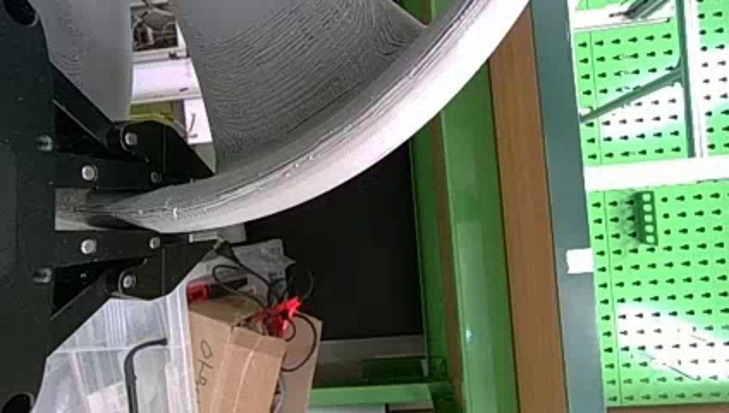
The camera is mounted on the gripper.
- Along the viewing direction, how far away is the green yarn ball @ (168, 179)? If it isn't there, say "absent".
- absent
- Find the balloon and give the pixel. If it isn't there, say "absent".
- absent
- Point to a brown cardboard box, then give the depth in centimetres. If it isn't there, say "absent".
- (232, 353), 64.0 centimetres
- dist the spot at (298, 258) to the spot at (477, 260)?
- 87.6 centimetres
